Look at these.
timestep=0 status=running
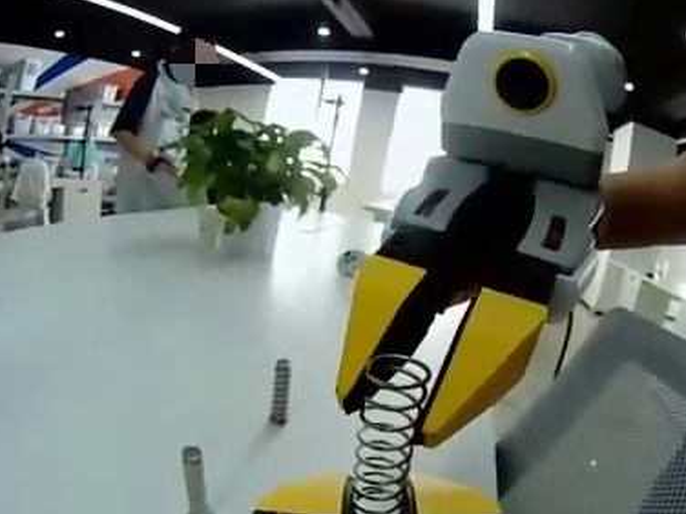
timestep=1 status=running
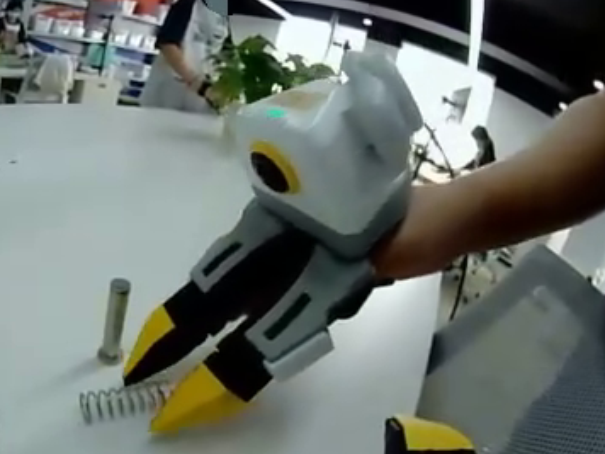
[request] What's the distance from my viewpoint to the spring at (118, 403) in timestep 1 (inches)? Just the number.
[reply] 6.4
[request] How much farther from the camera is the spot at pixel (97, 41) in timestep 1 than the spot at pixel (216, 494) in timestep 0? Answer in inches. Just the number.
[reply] 133.0
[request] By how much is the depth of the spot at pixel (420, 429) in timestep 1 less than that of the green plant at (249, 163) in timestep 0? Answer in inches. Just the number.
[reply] 27.2
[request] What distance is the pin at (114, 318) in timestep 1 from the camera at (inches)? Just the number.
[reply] 6.9
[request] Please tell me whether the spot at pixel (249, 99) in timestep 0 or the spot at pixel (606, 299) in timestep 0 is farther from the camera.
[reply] spot at pixel (249, 99) in timestep 0
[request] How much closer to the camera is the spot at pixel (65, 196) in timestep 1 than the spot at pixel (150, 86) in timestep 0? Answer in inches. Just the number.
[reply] 37.9
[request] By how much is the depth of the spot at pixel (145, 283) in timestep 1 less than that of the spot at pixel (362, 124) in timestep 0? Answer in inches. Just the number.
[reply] 197.0
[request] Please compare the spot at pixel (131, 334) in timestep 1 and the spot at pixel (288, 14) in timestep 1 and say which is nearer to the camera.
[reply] spot at pixel (131, 334) in timestep 1
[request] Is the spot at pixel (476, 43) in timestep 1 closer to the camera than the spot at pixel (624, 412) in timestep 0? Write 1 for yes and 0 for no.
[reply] 0
